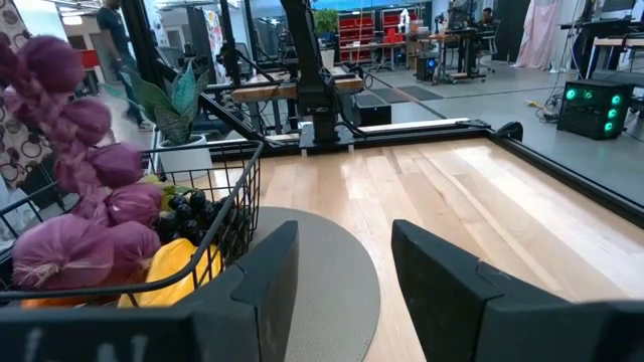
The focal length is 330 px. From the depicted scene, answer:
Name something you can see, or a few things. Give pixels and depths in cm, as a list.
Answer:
- round grey mat (332, 263): 38.2 cm

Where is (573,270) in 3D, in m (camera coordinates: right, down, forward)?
(0.262, 0.096, 0.332)

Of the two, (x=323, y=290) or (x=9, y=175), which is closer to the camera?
(x=323, y=290)

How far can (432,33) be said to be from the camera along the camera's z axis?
516.0 cm

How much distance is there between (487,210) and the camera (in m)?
0.462

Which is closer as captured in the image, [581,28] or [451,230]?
[451,230]

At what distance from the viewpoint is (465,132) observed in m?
0.771

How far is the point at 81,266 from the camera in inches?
9.38

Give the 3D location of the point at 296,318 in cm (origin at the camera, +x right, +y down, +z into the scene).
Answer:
(-2.4, 13.4, 30.9)

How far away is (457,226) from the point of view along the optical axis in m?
0.432

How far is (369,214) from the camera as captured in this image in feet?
1.591

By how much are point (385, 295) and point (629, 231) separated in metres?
0.314

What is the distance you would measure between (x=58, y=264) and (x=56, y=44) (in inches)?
6.39

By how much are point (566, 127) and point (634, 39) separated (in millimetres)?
874

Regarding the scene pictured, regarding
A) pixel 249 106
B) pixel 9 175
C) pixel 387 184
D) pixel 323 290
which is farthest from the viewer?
pixel 9 175

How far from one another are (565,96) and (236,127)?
140.74 inches

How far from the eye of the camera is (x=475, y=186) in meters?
0.538

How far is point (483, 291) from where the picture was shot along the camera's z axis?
0.062 m
